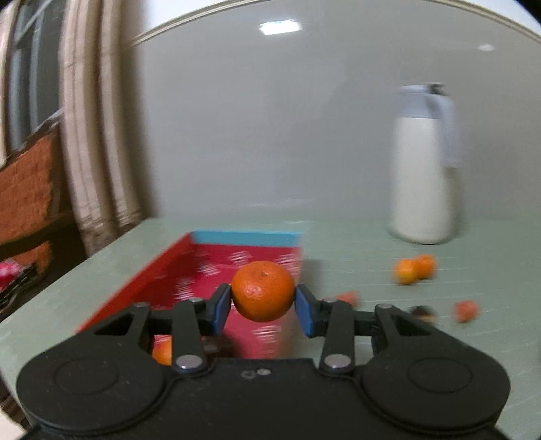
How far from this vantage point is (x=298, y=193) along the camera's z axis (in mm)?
551

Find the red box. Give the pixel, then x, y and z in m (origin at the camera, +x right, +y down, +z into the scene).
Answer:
[189, 271], at (-0.109, 0.061, 0.349)

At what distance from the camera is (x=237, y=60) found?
1.555 ft

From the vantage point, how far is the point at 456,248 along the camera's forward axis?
332 millimetres

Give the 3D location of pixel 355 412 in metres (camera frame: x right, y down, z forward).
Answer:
(0.019, 0.040, 0.042)

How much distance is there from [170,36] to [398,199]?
66.2cm

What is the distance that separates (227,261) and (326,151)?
310mm

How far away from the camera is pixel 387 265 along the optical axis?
326mm

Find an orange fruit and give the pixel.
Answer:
(162, 352)

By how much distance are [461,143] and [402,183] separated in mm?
235

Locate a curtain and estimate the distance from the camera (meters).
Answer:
[98, 135], 0.524 meters

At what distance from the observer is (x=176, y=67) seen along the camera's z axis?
0.512 m

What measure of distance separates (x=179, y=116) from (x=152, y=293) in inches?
18.30

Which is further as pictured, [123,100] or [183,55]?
[123,100]

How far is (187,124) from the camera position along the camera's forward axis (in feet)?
1.846

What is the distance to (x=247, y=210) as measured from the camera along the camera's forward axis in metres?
0.599

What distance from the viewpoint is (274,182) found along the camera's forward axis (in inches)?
21.97

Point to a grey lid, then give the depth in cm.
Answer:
[416, 104], 30.4 cm

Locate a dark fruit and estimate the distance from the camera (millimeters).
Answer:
[421, 311], 196 millimeters

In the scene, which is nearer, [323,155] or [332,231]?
[332,231]

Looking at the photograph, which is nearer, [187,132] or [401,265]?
[401,265]

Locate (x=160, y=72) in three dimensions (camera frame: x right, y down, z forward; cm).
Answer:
(-27.6, -40.8, 52.7)
